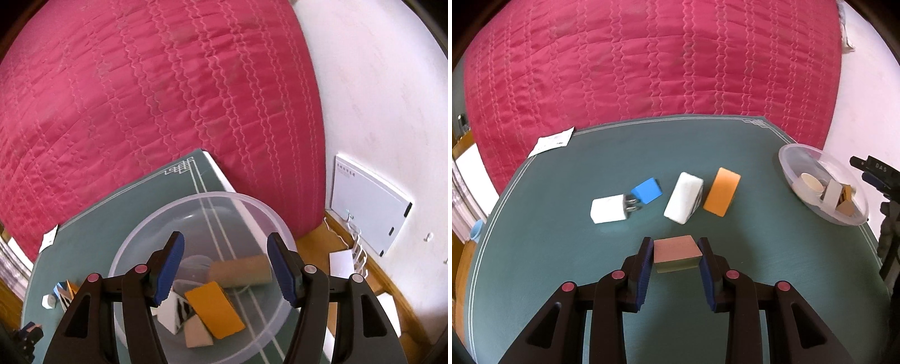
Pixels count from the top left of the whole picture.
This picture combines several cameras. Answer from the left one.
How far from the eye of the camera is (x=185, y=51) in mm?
354

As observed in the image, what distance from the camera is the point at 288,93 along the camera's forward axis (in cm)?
49.4

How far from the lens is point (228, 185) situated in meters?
0.312

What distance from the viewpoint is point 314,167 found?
27.05 inches

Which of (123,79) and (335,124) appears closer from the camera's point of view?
(123,79)

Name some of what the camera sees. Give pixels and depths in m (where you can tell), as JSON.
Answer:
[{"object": "grey box", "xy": [367, 202], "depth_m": 0.529}, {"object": "tan wedge", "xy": [197, 333], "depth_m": 0.107}, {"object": "orange block", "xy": [214, 311], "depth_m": 0.121}, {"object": "white wall", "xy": [377, 97]}, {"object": "wooden floor", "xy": [316, 240], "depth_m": 0.875}, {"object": "tan roll", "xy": [240, 270], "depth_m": 0.158}]

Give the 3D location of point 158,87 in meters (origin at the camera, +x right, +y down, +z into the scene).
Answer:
(-0.179, -0.278, 0.384)

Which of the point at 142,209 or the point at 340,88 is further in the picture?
the point at 340,88

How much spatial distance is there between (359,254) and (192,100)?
37.30 inches

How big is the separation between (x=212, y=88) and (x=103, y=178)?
43.0 cm

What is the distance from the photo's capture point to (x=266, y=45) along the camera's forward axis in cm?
39.1

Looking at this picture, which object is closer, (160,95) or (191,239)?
(191,239)

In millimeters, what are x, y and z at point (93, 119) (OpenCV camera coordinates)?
(-376, -199, 357)

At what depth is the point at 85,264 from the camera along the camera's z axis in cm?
24.4

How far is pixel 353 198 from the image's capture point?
61.6 centimetres

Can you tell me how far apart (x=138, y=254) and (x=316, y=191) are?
0.802 meters

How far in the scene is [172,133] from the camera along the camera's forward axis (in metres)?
0.461

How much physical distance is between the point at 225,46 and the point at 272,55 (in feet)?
0.509
